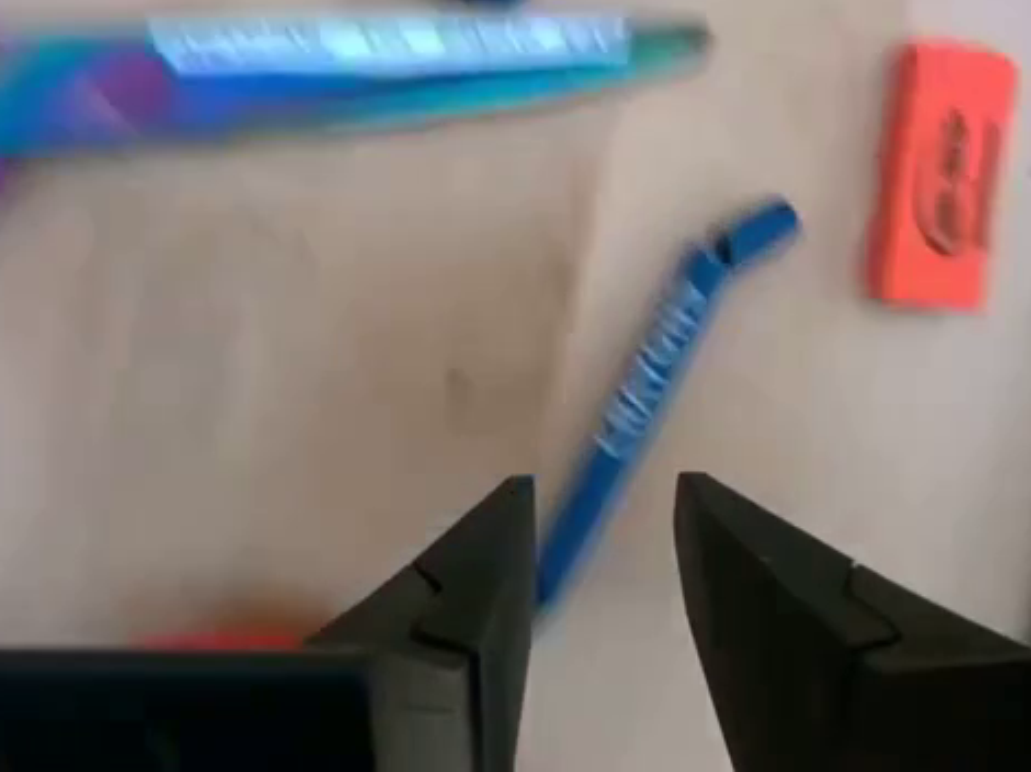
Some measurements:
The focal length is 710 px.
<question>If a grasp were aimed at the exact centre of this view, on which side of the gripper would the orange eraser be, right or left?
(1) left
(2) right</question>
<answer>(2)</answer>
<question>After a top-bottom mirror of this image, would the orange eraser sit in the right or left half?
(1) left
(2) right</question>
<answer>(2)</answer>
